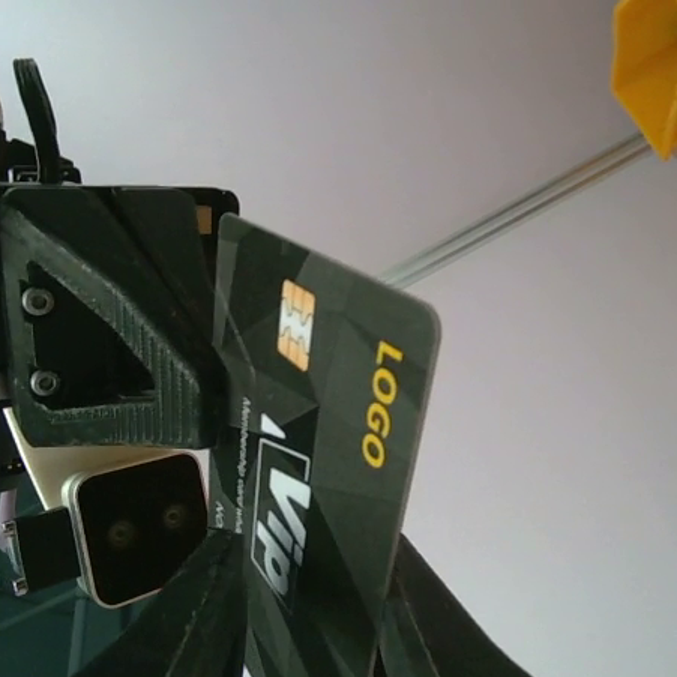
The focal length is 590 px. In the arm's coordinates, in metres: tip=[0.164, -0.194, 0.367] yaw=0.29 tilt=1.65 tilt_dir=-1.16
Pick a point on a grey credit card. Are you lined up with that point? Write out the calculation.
Grey credit card: pixel (329, 352)
Spot straight below the gripper: (306, 564)
Gap right in the image ≈ -0.033 m, after correcting for the viewing angle (in raw pixels, the point is right of the landing spot)
Gap up in the image ≈ -0.001 m
Image right, in the arm's axes = (cos(yaw), sin(yaw)) = (cos(0.29), sin(0.29)) = (0.958, 0.286)
Image up, in the arm's axes = (-sin(yaw), cos(yaw)) = (-0.286, 0.958)
Move = gap right × image right + gap up × image up = -0.033 × (0.958, 0.286) + (-0.001) × (-0.286, 0.958) = (-0.031, -0.010) m
Target = tip + move = (0.164, -0.194) + (-0.031, -0.010) = (0.133, -0.204) m
Length of the move = √((-0.031)² + (-0.010)²) = 0.033 m
Lined up (within 0.02 m)? 0.033 ≥ 0.02, so no
